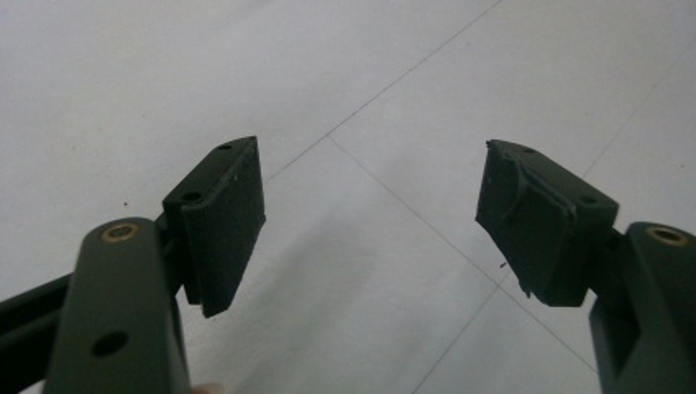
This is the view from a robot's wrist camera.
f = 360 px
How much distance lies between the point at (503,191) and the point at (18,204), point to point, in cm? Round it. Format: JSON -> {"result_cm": 18}
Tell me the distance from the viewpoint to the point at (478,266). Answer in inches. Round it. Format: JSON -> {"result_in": 5}
